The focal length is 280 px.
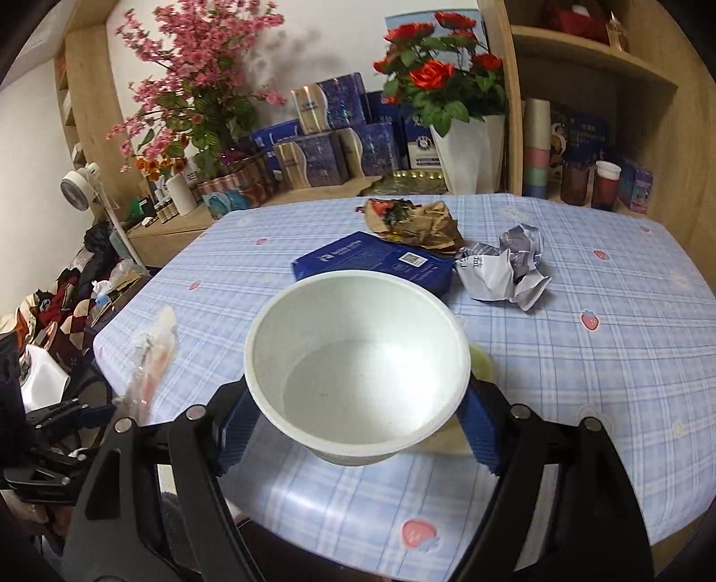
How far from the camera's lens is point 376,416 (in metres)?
0.11

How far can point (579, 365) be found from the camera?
7.72 inches

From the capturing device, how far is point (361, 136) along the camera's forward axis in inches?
28.12

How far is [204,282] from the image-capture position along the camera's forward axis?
0.46m

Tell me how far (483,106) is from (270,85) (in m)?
0.84

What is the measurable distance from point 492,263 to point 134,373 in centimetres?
50.6

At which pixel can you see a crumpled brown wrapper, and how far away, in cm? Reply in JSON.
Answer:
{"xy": [415, 220], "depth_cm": 31.5}

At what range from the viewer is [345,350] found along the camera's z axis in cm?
13.6

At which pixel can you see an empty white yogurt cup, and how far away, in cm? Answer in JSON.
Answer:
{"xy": [358, 363], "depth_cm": 13.2}

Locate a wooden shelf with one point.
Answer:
[581,112]

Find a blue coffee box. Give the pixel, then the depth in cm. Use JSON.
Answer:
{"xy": [371, 262], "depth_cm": 31.2}

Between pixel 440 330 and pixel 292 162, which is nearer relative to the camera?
pixel 440 330

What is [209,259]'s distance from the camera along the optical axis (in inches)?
20.82

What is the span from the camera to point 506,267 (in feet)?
0.78

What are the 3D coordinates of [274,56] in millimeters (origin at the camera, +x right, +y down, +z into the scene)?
(-314, -866, 730)

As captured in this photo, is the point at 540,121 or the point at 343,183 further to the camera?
the point at 343,183

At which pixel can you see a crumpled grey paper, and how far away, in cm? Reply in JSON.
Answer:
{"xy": [505, 264], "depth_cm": 23.9}

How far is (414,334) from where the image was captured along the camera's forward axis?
0.421ft

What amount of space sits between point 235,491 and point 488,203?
57.4 cm

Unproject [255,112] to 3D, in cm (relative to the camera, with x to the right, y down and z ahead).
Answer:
(-42.2, -71.9, 91.1)

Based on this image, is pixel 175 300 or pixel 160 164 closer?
pixel 175 300

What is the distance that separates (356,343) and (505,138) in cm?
57.6
